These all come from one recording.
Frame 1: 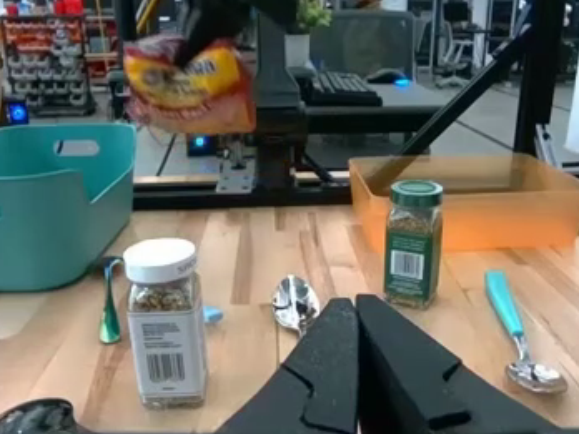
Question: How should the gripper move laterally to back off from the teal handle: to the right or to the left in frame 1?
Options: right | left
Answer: left

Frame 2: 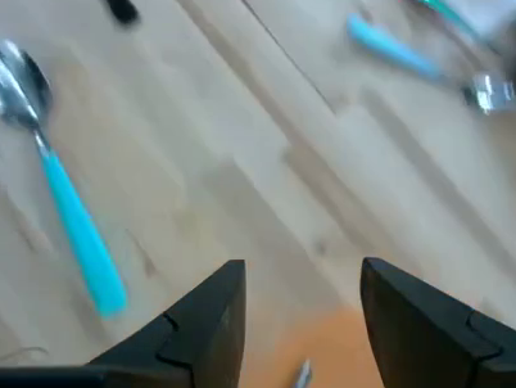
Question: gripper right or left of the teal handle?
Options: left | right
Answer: right

